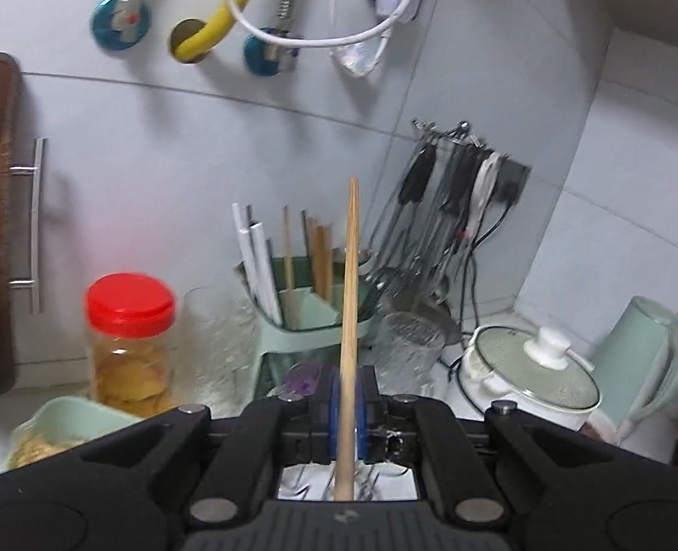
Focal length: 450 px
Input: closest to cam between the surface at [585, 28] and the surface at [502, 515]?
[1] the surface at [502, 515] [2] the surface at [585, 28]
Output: 1
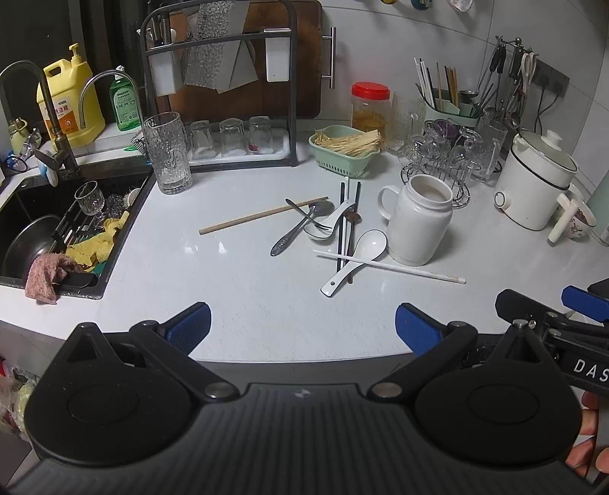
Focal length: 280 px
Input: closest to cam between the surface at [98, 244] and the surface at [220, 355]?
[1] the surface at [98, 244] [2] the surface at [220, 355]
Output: 2
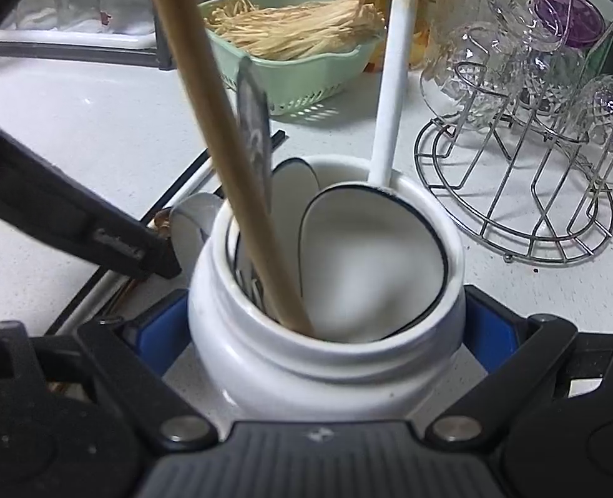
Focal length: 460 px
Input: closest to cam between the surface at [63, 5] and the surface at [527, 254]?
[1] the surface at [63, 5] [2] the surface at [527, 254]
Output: 2
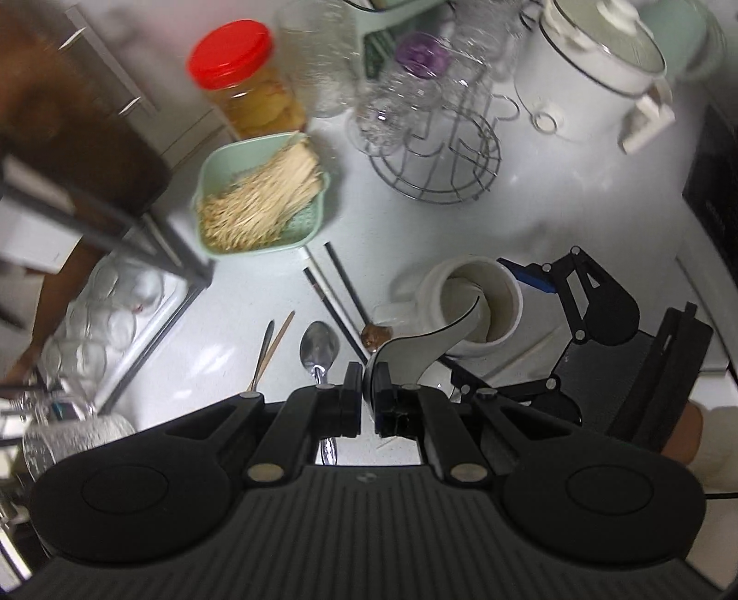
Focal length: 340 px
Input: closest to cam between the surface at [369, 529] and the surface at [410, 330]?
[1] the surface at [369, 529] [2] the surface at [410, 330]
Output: 1
